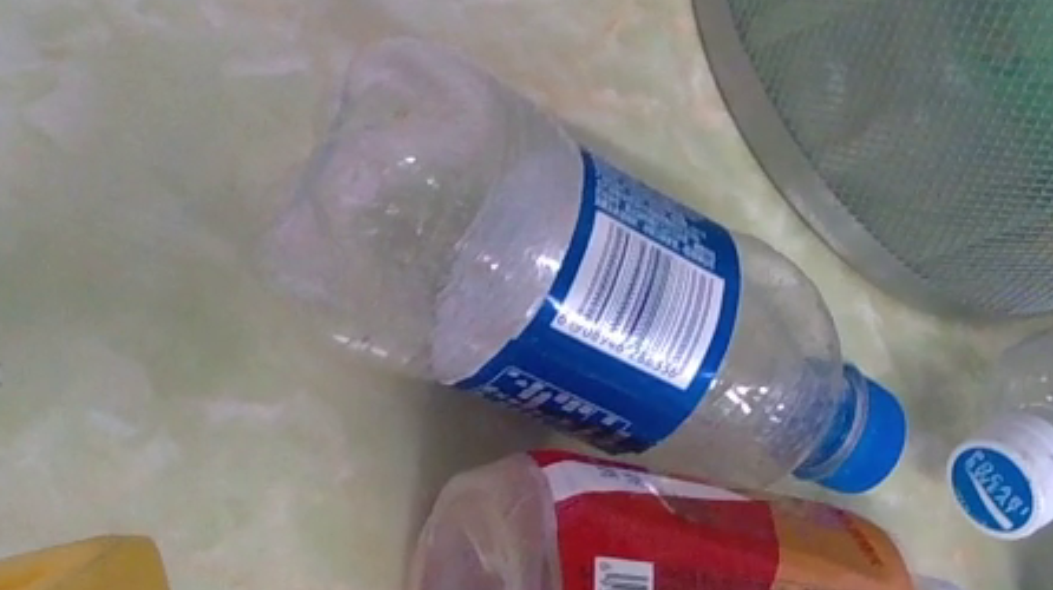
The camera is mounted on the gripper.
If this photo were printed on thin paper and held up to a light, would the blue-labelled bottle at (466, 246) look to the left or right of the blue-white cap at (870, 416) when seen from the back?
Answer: Right.
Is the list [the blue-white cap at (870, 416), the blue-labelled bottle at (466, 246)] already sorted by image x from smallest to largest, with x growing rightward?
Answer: No.
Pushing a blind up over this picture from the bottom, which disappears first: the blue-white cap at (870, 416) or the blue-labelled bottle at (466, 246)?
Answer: The blue-white cap.
